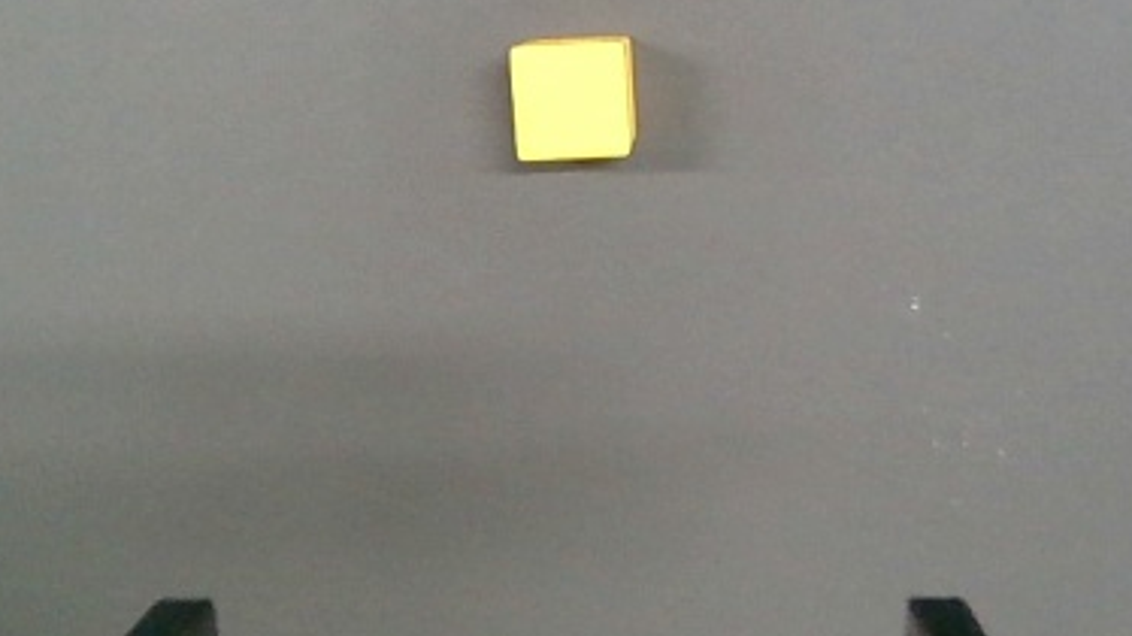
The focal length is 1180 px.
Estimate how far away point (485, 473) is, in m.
0.60
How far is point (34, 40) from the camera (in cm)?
57.1
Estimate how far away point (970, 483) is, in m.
0.58
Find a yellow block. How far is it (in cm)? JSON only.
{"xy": [570, 83], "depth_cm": 50.9}
